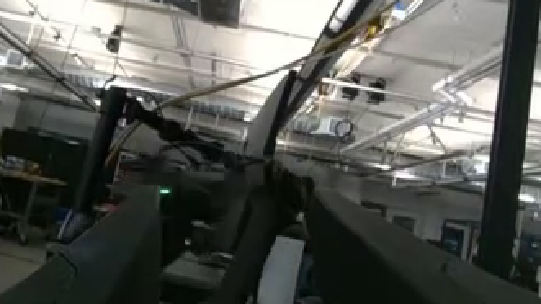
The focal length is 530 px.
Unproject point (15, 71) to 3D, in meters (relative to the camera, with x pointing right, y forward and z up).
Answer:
(-2.551, 4.945, 0.804)

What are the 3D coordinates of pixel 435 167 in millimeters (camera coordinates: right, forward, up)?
(1578, 5486, -140)

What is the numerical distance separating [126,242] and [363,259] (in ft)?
0.117

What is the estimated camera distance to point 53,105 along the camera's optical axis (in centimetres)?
510.0

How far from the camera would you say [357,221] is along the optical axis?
0.093 m

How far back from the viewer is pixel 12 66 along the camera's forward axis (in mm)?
4918

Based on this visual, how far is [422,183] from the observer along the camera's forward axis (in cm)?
556.1

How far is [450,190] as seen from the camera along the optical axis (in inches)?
217.55

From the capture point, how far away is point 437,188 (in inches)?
218.29

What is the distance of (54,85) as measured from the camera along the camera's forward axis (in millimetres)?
5100

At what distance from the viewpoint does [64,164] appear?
15.672 feet

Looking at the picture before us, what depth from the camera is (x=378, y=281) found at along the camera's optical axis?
80 mm

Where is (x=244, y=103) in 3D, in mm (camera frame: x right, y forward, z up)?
(-267, 5082, 465)
